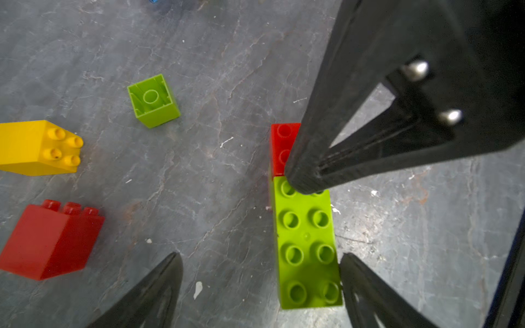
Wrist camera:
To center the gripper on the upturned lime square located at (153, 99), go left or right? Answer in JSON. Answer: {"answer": "left"}
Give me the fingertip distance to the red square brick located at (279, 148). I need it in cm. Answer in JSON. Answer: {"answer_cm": 6.3}
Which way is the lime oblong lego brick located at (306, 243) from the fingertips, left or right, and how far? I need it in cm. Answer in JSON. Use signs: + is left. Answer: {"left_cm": -2.4}
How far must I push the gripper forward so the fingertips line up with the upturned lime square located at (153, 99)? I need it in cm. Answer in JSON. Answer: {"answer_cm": 11.1}
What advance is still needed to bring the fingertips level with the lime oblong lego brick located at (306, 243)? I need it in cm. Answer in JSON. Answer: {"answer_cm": 0.6}
